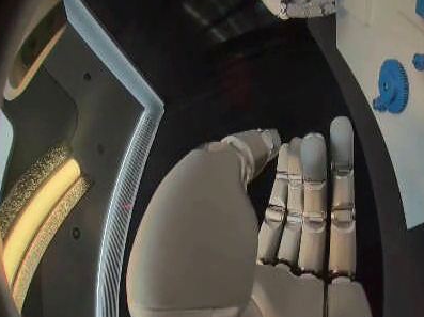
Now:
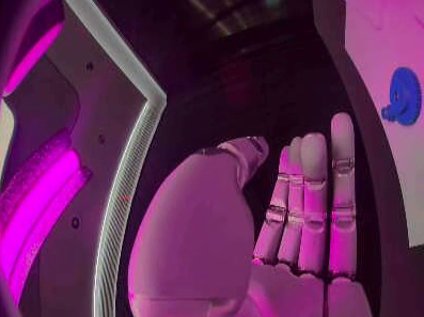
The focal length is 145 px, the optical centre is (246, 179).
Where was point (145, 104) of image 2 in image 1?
[143, 112]
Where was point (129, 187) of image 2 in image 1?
[129, 196]
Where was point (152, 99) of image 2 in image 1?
[150, 108]
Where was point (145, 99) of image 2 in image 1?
[143, 108]
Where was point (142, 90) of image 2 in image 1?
[140, 98]
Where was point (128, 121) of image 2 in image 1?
[127, 130]
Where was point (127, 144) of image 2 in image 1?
[126, 153]
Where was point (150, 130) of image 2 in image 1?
[148, 138]
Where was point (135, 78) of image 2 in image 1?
[132, 87]
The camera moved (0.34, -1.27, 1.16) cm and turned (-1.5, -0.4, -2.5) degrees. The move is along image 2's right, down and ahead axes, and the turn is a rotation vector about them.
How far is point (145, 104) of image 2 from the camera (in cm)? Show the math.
Match in image 1: (143, 112)
Lens distortion: too large to triangulate
Depth by eye ≈ 144.2 cm
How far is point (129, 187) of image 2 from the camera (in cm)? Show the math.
Match in image 1: (129, 196)
Lens distortion: too large to triangulate
Depth by eye ≈ 126.2 cm
